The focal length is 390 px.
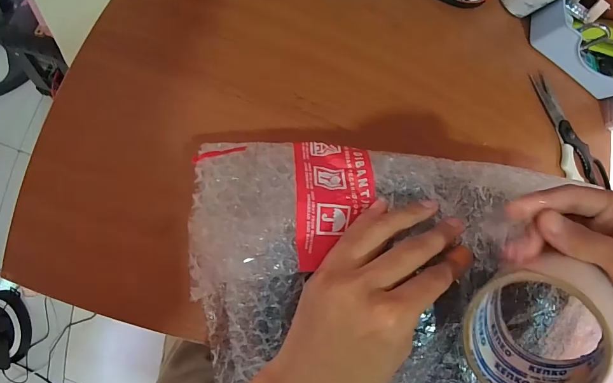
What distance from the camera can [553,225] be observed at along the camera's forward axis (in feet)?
0.54

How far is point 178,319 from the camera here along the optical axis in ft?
0.82

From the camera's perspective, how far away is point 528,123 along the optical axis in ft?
1.23

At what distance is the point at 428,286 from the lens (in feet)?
0.58

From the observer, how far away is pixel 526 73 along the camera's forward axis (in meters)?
0.39

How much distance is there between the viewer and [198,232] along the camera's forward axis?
0.20 meters

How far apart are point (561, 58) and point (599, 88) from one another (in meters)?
0.08

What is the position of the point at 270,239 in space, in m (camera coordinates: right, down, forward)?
(-0.019, 0.024, 0.203)

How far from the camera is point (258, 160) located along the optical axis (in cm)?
23.5

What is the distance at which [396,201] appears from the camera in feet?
0.74

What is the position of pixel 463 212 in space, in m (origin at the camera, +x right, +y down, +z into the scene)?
(0.096, 0.012, 0.227)

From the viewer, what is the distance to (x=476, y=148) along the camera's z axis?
350 mm

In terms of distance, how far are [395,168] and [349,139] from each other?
0.08 meters

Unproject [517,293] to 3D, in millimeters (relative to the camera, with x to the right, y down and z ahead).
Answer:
(136, 65, 220)
